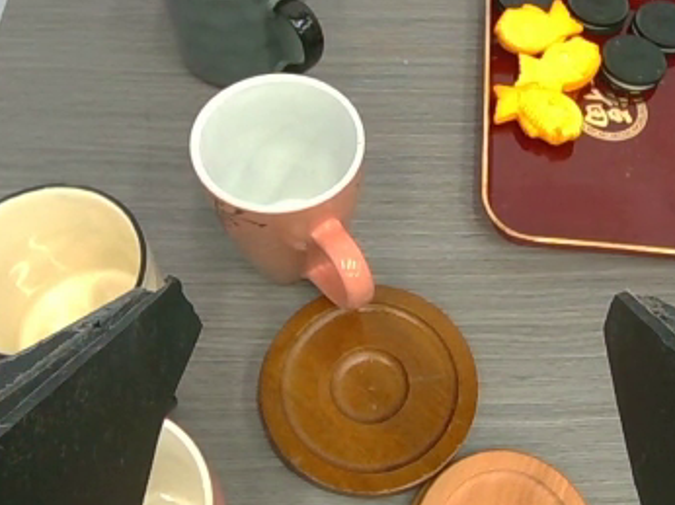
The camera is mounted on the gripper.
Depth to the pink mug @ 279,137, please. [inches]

Depth: 16.0in.

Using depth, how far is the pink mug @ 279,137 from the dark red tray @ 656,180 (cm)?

About 23.9cm.

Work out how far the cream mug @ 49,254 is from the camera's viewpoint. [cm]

Close to 38.0cm.

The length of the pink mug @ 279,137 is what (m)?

Best guess, 0.109m.

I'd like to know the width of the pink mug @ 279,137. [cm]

roughly 6.6cm

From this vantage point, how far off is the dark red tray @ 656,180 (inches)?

Its depth is about 19.1in.

